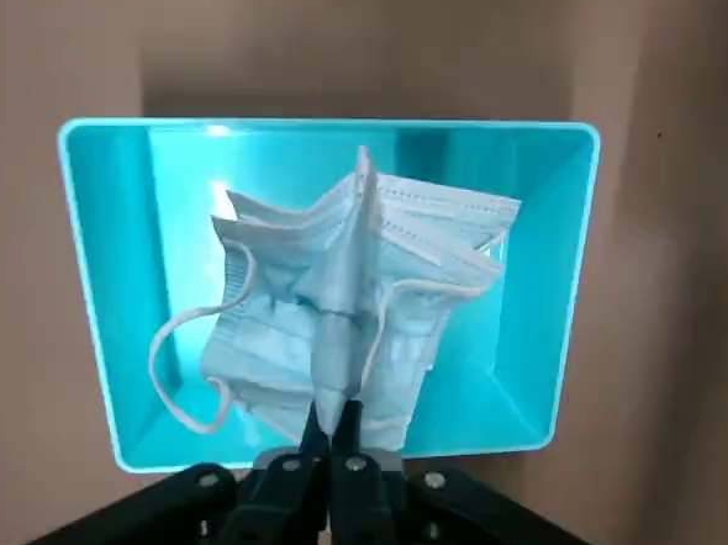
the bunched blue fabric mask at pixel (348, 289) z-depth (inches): 6.8
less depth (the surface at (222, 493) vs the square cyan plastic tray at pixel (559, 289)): surface at (222, 493)
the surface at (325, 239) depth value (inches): 6.8
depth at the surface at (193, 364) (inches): 16.7
